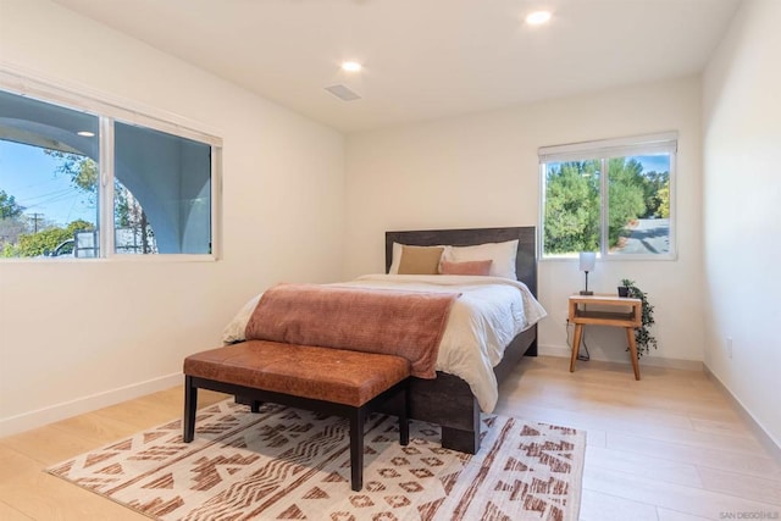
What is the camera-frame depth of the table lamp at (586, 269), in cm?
339.6
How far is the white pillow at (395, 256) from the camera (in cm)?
415.2
